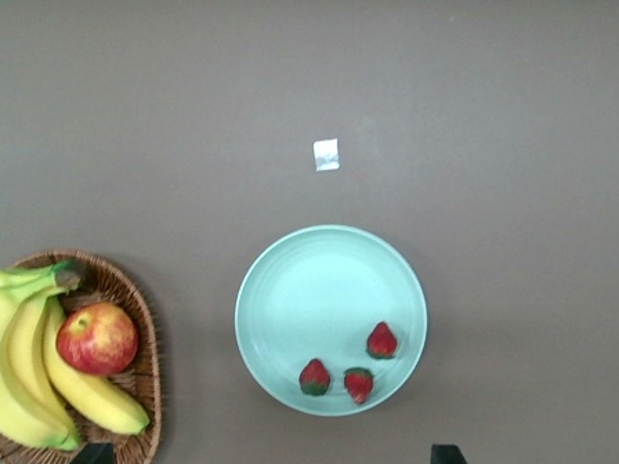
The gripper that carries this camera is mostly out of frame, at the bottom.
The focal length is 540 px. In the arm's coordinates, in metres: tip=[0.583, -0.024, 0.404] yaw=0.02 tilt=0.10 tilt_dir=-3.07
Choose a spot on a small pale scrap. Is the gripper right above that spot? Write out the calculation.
Small pale scrap: at (328, 155)
Spot straight below the gripper: (338, 276)
Offset right in the picture ~ -0.010 m
Offset up in the picture ~ 0.126 m
Picture right, in the arm's axes = (cos(yaw), sin(yaw)) = (cos(0.02), sin(0.02)) = (1.000, 0.020)
Picture up, in the arm's axes = (-sin(yaw), cos(yaw)) = (-0.020, 1.000)
Move = offset right * picture right + offset up * picture up = -0.010 * (1.000, 0.020) + 0.126 * (-0.020, 1.000) = (-0.013, 0.126) m
Target = tip + move = (0.583, -0.024) + (-0.013, 0.126) = (0.570, 0.102) m
Distance to move = sqrt((-0.013)**2 + 0.126**2) = 0.127 m
Lined up (within 0.02 m)? 0.127 >= 0.02, so no
